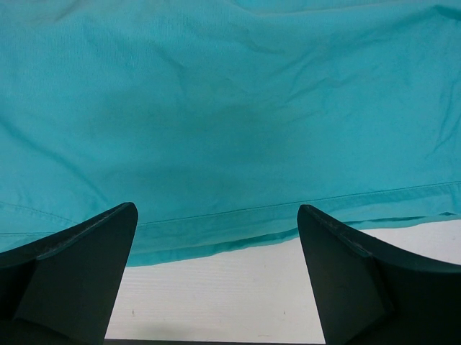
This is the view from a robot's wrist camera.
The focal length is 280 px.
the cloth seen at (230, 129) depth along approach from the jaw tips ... 107 mm.
